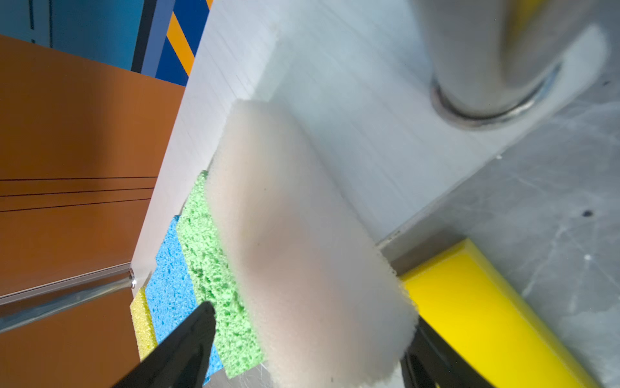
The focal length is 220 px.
### A puck slides from the yellow sponge at column 140, row 314 horizontally toward the right border of the image. Will it go over the image's central vertical line?
Yes.

### For a person standing where the camera is and facing the same way, which hand, right or left, is farther from the yellow sponge at column 140, row 314?
Right.

### Sorting items by how far they are from the camera, closest first, does the yellow sponge at column 140, row 314 come after the green sponge at column 235, row 341?
Yes.

### Switching sharp focus from the green sponge at column 235, row 341 to the blue sponge at column 171, row 298, should the focus distance move nearer or farther?
Farther.

